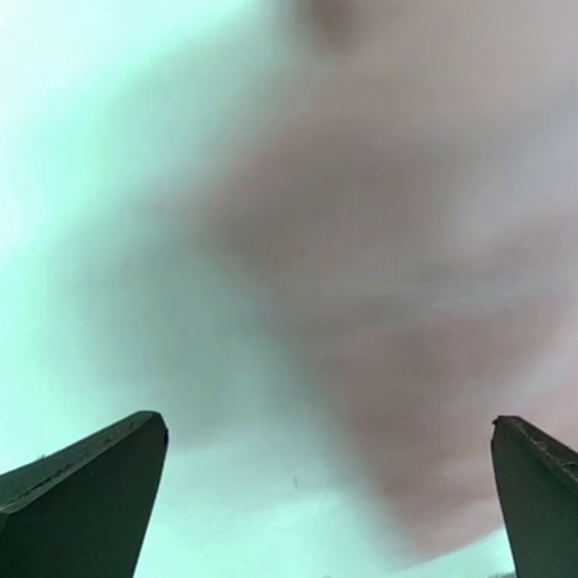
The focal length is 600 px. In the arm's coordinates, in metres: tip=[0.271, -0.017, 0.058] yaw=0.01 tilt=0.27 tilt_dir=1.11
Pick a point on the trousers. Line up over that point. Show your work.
Trousers: at (554, 219)
Going straight down, the gripper lands at: (311, 319)
Gap right in the picture ≈ 0.073 m
Gap up in the picture ≈ 0.030 m
Picture right, in the arm's axes = (cos(yaw), sin(yaw)) = (cos(0.01), sin(0.01)) = (1.000, 0.010)
Picture up, in the arm's axes = (-sin(yaw), cos(yaw)) = (-0.010, 1.000)
Move = gap right × picture right + gap up × picture up = 0.073 × (1.000, 0.010) + 0.030 × (-0.010, 1.000) = (0.073, 0.031) m
Target = tip + move = (0.271, -0.017) + (0.073, 0.031) = (0.344, 0.014) m
Length of the move = √(0.073² + 0.031²) = 0.079 m
Lined up already (within 0.02 m)? 0.079 ≥ 0.02, so no
